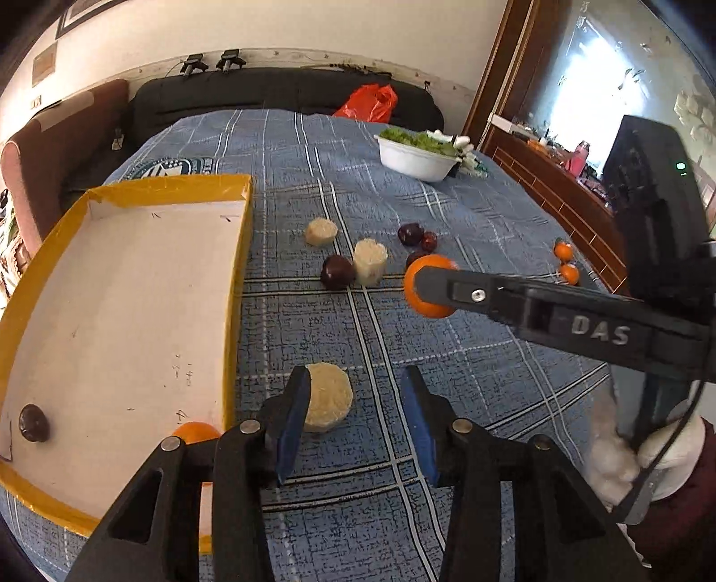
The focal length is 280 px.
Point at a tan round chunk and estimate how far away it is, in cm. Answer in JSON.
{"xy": [321, 231], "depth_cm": 26.1}
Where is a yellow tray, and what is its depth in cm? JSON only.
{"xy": [120, 322], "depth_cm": 15.8}
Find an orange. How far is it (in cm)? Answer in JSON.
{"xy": [570, 273], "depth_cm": 33.1}
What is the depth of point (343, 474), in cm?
14.0
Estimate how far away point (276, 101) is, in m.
1.12
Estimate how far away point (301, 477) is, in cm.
13.3
